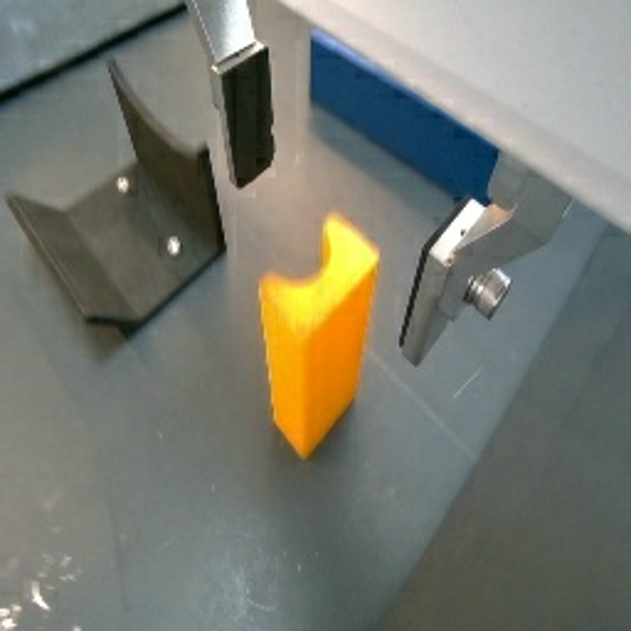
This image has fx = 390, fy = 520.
distance camera the spot at (134, 205) ~31.6 cm.
how far is the spot at (136, 533) from the fixture at (124, 210) in real life ~19.4 cm.
What depth does the camera see the spot at (260, 469) at? ~22.8 cm.
Which is further off, the spot at (87, 479) or the fixture at (124, 210)? The fixture at (124, 210).
